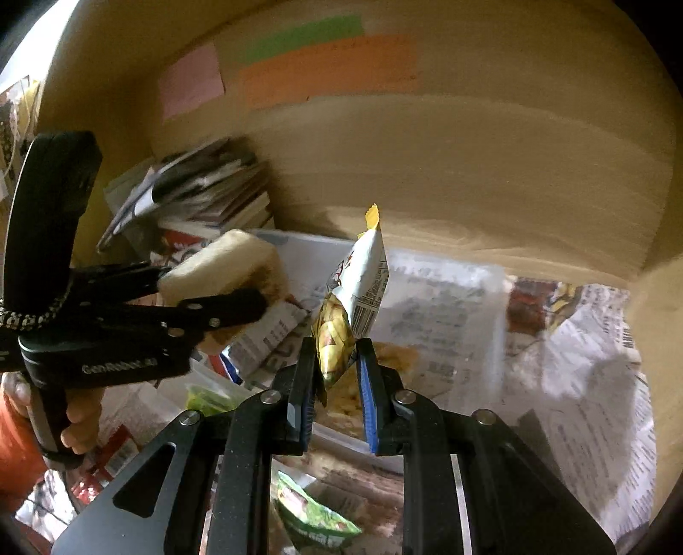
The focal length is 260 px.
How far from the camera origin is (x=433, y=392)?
191 mm

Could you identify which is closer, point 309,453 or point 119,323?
point 119,323

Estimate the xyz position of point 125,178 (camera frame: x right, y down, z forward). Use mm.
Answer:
(-368, -187, 328)

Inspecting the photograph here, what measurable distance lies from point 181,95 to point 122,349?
391 millimetres

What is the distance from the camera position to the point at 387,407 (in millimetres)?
75

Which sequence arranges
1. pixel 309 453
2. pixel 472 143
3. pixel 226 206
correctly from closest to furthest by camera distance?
pixel 309 453
pixel 472 143
pixel 226 206

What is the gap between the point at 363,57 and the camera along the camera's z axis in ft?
0.587

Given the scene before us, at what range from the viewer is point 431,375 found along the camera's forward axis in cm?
20.4

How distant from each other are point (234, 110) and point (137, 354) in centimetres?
31.7

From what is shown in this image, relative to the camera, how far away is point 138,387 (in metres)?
0.217

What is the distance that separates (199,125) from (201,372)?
34.3cm

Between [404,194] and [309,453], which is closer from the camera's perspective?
[309,453]

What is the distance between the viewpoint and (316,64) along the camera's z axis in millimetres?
198

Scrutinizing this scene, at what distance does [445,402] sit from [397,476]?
7.5 centimetres

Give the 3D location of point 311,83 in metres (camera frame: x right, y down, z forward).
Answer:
(-0.024, -0.209, 0.215)

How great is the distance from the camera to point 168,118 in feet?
0.997

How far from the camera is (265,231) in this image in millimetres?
281

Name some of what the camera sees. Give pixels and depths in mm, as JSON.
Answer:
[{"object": "chip bag", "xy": [352, 308], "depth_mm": 109}]
